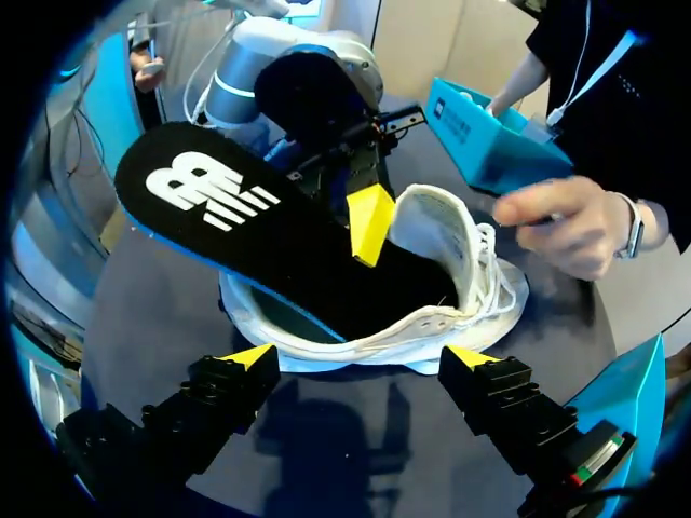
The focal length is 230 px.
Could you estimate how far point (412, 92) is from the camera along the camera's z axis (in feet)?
4.607

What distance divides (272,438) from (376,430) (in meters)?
0.093

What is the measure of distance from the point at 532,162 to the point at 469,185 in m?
0.150

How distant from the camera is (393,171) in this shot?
36.6 cm

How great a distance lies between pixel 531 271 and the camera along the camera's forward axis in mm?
290

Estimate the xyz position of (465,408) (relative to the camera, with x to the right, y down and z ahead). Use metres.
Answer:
(0.044, 0.059, 0.073)

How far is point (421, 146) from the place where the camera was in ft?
1.453

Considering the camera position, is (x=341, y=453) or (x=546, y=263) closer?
(x=341, y=453)

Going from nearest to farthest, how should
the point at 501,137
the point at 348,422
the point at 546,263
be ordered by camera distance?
the point at 348,422 → the point at 501,137 → the point at 546,263

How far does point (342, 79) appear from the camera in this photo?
11.4 cm

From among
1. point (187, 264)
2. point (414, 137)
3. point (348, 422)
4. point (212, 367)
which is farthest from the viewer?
point (414, 137)

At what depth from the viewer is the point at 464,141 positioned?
1.232ft

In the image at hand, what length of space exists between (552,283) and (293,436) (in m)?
0.424

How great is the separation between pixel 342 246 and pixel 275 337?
0.062 metres

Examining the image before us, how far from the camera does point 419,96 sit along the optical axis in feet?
4.712

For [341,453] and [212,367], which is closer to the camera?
[212,367]

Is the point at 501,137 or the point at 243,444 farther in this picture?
the point at 501,137

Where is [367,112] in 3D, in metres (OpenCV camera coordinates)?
(0.005, -0.112, 0.140)

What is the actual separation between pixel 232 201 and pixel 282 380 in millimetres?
166

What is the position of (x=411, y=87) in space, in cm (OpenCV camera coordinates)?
(40.5, -140.9, 136.7)

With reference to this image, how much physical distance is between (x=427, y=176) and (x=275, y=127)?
350mm

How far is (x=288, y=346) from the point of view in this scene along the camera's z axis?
0.117 metres

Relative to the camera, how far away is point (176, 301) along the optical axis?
0.637ft
